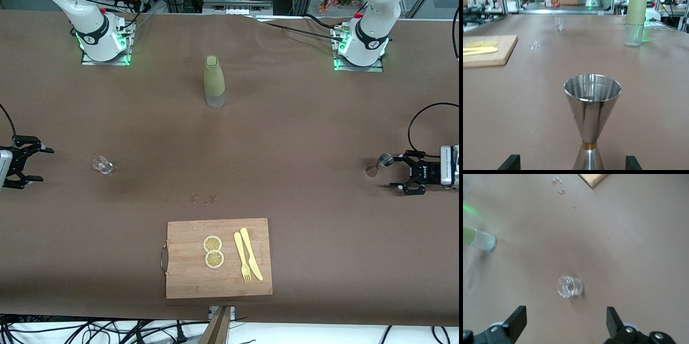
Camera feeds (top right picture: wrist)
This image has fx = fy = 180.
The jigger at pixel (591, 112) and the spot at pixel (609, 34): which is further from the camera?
The spot at pixel (609, 34)
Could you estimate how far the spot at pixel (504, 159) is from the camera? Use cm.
22.2 cm
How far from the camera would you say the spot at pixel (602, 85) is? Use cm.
16.8 cm
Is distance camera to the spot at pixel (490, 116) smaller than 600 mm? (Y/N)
Y
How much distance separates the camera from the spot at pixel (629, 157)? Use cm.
14.0 cm
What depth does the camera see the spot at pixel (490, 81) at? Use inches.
16.5 in
